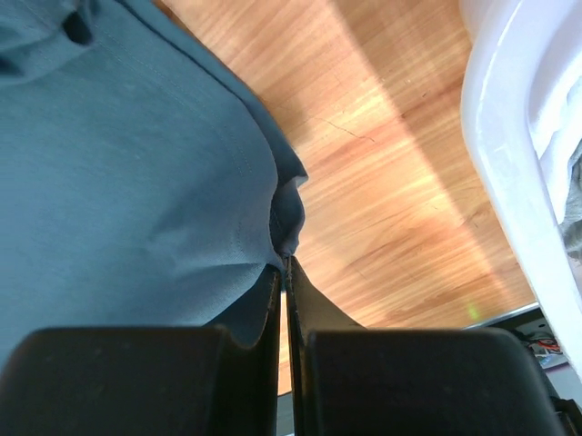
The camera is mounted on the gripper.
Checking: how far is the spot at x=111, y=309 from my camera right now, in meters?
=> I'd estimate 0.275 meters.
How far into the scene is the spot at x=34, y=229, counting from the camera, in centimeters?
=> That's 22.1 centimeters.
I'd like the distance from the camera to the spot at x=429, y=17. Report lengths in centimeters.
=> It's 15.8 centimeters away.
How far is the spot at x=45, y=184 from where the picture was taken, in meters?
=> Estimated at 0.201 meters.
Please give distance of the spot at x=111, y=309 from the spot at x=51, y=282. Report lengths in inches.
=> About 1.8 inches, straight-line.
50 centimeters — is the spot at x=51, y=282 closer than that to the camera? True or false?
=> true
